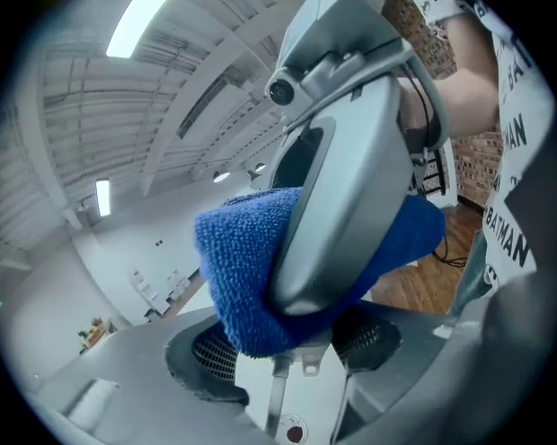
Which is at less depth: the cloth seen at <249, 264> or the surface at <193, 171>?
Closer: the cloth seen at <249, 264>
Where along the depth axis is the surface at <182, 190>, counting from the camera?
The camera is 356.6 cm from the surface at <182, 190>.
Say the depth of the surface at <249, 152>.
The depth is 430.1 cm.
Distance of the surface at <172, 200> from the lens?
It's 324.9 cm away.
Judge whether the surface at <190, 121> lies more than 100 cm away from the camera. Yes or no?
yes
